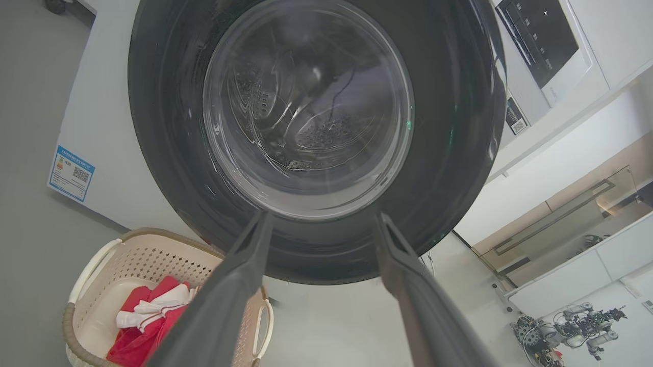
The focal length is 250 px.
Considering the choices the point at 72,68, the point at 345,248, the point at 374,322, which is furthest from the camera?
the point at 374,322

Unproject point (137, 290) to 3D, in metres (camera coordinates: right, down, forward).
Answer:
(-0.332, 0.194, 0.431)

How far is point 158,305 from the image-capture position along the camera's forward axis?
0.392m

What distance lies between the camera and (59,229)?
1.393ft

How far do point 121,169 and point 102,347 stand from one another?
0.276 m

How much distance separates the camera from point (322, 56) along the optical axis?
35.5cm

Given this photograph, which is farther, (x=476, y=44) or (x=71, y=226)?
(x=71, y=226)

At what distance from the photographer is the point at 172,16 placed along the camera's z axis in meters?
0.290

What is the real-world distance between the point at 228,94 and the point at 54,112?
1.673 ft

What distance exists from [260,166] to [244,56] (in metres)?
0.171

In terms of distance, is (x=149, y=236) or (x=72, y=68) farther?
(x=72, y=68)

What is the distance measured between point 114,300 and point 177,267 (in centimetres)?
10.4

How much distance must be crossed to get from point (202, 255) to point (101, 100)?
29.9 cm

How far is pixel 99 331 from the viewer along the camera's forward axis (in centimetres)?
36.5

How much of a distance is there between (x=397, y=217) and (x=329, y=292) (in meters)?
0.587

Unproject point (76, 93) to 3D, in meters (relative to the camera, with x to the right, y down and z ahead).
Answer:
(-0.375, -0.132, 0.356)

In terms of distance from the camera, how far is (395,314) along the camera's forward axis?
1.029 meters

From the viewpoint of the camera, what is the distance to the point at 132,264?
42.4cm

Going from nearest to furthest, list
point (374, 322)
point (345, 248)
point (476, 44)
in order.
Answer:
point (476, 44) < point (345, 248) < point (374, 322)

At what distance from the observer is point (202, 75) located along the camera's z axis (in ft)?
1.127

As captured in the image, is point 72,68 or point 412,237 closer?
point 412,237

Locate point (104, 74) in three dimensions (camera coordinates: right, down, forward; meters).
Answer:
(-0.317, -0.153, 0.342)

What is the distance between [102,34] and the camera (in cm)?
31.8
